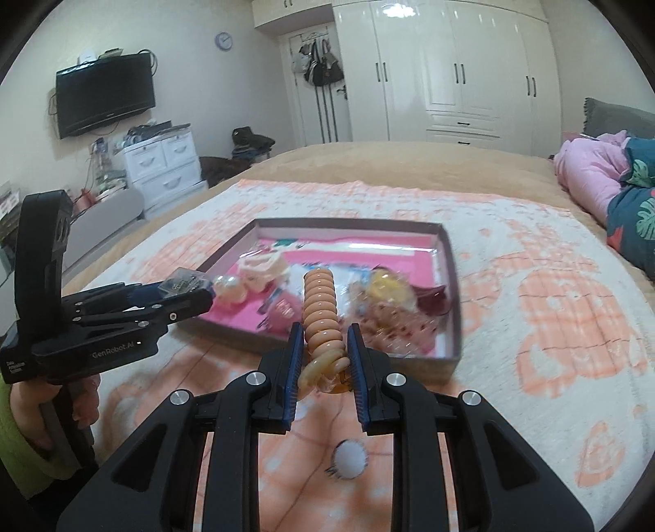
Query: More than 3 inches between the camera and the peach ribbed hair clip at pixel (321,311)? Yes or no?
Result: Yes
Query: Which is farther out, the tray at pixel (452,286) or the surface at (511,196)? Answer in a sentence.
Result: Of the tray at pixel (452,286) and the surface at (511,196), the camera is farther from the surface at (511,196).
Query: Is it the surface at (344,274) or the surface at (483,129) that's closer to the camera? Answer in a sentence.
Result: The surface at (344,274) and the surface at (483,129) differ in depth, and the closer of them is the surface at (344,274).
